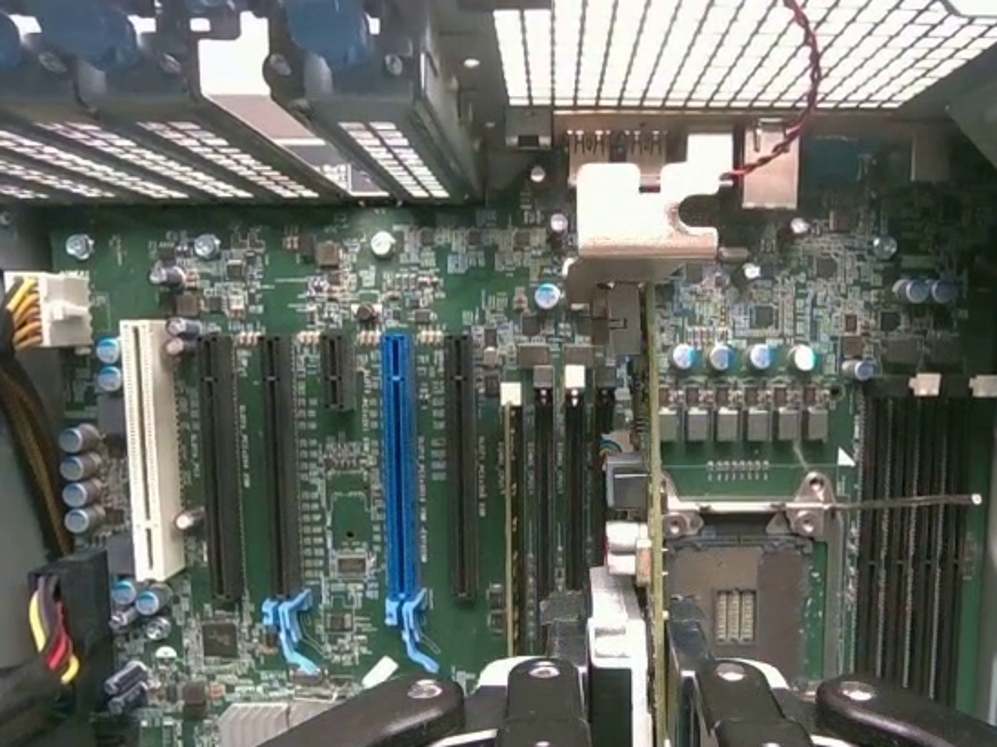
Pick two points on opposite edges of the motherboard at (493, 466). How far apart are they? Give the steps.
Actual span ≈ 31.4 cm
Edges: (73, 507), (980, 420)
Span in the image = √((980 − 73)² + (507 − 420)²) = 911 px
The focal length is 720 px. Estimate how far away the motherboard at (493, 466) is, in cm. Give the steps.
Depth = focal length × actual span ÷ span in the image = 720 × 31.4 ÷ 911 = 24.8 cm
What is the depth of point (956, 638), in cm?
25.5
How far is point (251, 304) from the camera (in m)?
0.240
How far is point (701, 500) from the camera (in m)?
0.250
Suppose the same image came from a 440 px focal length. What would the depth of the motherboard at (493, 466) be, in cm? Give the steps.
Depth = focal length × actual span ÷ span in the image = 440 × 31.4 ÷ 911 = 15.2 cm
